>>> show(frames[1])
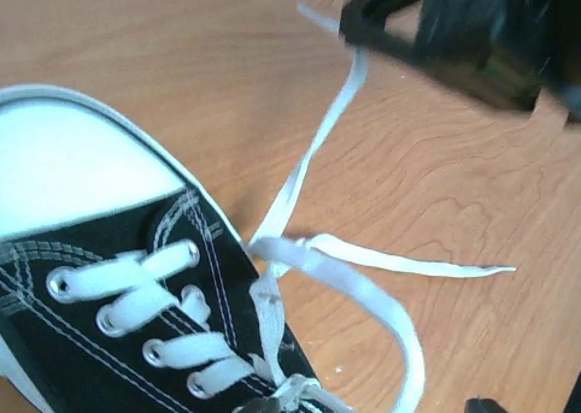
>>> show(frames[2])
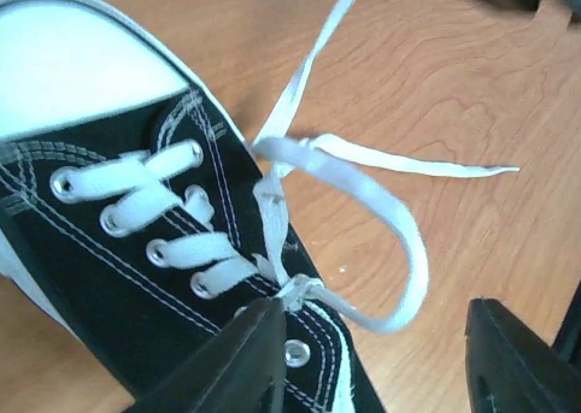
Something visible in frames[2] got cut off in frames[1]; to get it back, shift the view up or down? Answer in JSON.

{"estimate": "down"}

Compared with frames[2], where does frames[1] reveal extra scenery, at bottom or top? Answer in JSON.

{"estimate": "top"}

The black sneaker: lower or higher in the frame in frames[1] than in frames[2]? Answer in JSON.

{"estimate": "lower"}

